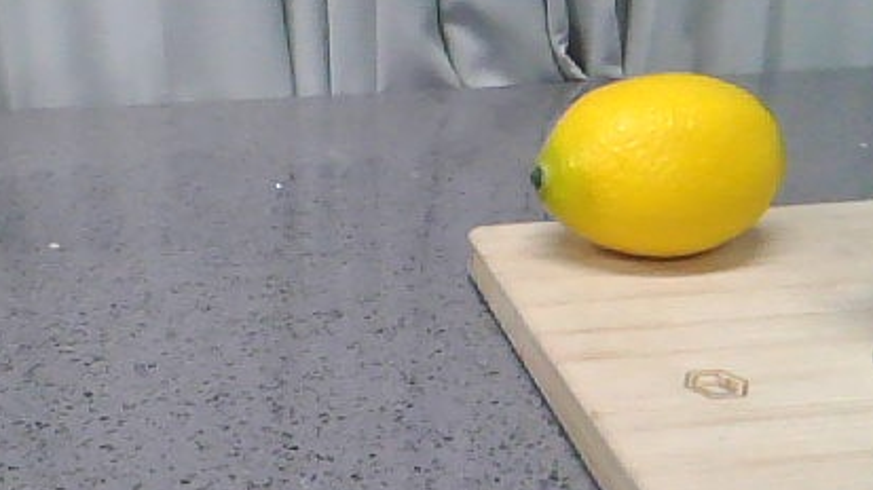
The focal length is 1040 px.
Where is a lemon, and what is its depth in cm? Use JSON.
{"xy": [664, 163], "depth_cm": 34.6}
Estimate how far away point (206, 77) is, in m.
0.72
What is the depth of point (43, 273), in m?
0.44
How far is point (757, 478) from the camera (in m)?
0.25
